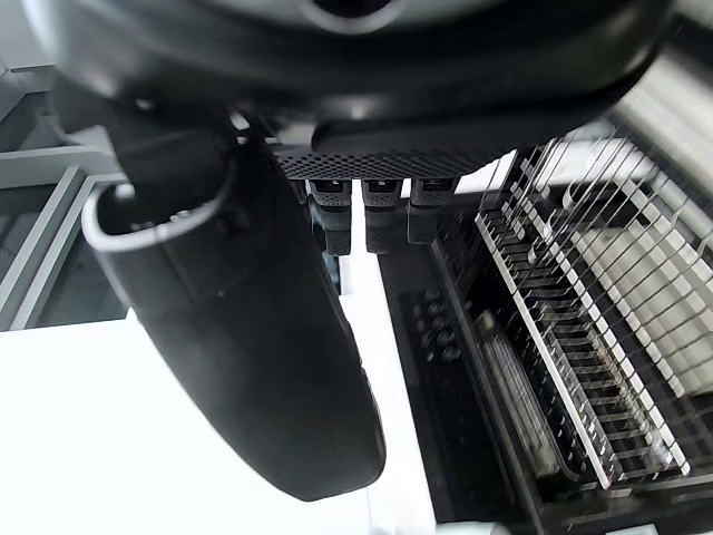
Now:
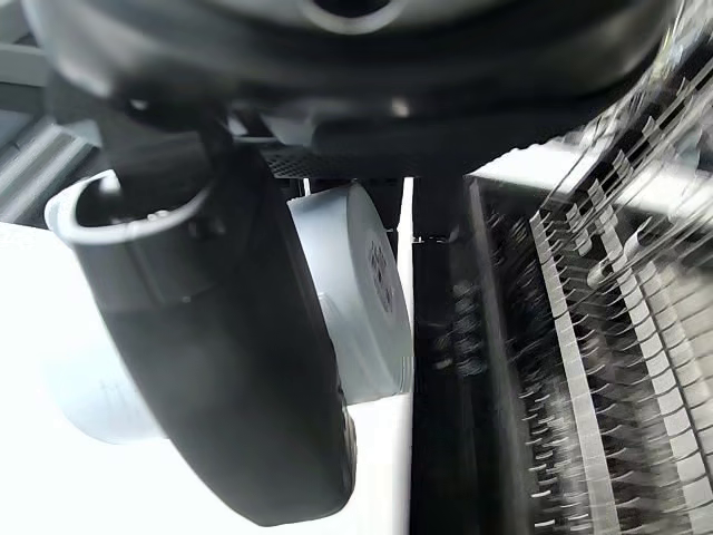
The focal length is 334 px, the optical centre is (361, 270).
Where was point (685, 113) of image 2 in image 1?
hidden
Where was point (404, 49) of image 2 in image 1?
on the gripper
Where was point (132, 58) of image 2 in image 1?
on the gripper
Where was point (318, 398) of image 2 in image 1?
on the gripper
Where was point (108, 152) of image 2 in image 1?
on the gripper
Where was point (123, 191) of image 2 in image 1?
on the gripper
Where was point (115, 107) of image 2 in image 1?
on the gripper
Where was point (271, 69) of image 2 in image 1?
on the gripper
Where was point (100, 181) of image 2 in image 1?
on the gripper
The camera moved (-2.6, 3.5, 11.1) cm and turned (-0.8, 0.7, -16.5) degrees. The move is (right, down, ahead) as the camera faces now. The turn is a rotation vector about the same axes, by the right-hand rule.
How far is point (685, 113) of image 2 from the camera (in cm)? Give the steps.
Match in image 1: hidden, so can't triangulate
Estimated depth: about 37.2 cm
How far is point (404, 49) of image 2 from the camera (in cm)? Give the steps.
Match in image 1: it moves with the camera, so can't triangulate
Estimated depth: about 4.1 cm
